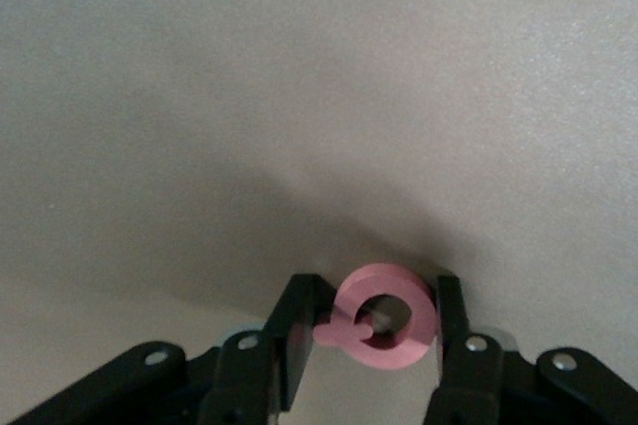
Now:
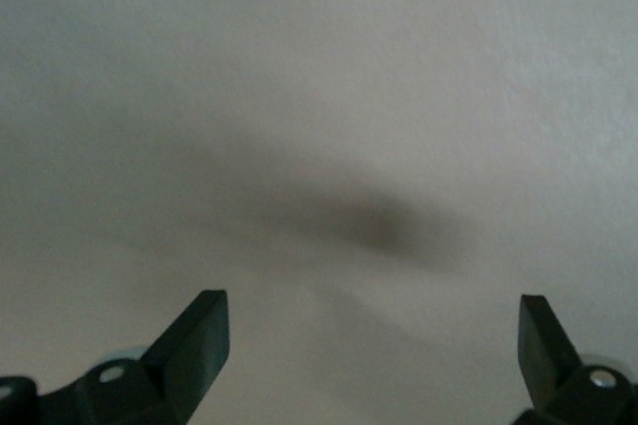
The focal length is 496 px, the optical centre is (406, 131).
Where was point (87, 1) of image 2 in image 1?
[7, 40]
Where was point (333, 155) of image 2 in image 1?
[297, 248]
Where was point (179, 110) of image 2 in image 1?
[113, 178]
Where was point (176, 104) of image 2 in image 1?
[111, 170]
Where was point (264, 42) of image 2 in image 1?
[221, 107]
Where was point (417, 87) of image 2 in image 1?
[407, 176]
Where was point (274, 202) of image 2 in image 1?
[223, 296]
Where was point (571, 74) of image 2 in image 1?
[602, 176]
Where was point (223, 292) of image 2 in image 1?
on the gripper
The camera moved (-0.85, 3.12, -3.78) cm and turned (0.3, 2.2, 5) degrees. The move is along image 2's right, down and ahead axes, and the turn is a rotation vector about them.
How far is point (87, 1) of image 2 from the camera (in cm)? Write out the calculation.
Same point in image 1: (7, 40)
Lens distortion: small
Without the rotation = (7, 40) rotated by (-0.3, -2.2, -5) degrees = (-32, 77)
Disparity in x = -32 - 87 = -119 px
Pixels from centre = -32 - 406 = -438 px
Depth = (focal length × move right - pixels from centre × move ahead) / disparity = (496 × (-0.85) - (-438) × (-3.78)) / (-119) = (-421.6 - 1655.64) / (-119) = -2077.24 / (-119) = 17.5 cm
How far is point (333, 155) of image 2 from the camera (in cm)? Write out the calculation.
Same point in image 1: (297, 248)
Lens distortion: small
Without the rotation = (297, 248) rotated by (-0.3, -2.2, -5) degrees = (288, 262)
Disparity in y = 262 - 155 = 107 px
Pixels from centre = 262 - 131 = 131 px
Depth = (focal length × move down - pixels from centre × move ahead) / disparity = (496 × 3.12 - 131 × (-3.78)) / 107 = (1547.52 - (-495.18)) / 107 = 2042.7 / 107 = 19.1 cm
